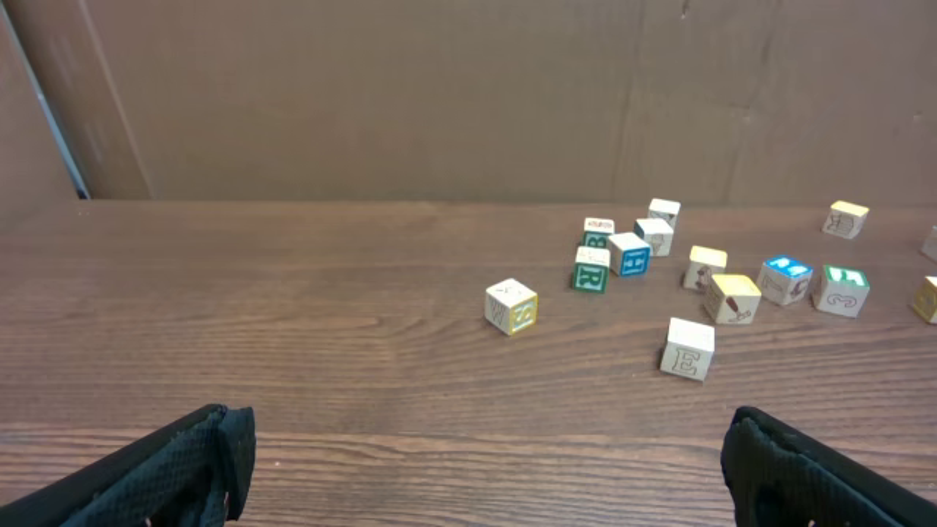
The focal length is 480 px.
I want to know the distance between the gripper fingertips and the white printed cube at x=508, y=297. (in centimetres) Tell me briefly. About 28.7 cm.
How much farther forward along the gripper's pointing direction is the butterfly cube at x=785, y=275 than the fingertips? (in centimetres) Tell me briefly. About 29.3 cm, forward only.
Could you work out how far sideways the hand has to go to line up with the cream cube at x=707, y=258? (in centimetres) Tell me briefly. About 21.7 cm right, I think.
Where does the butterfly cube at x=785, y=275 sit, left or right, with respect to the gripper? Tell me briefly. Right, I think.
How far must you still advance to be level with the cream cube at x=707, y=258? (in centimetres) Tell me briefly. Still 32.0 cm.
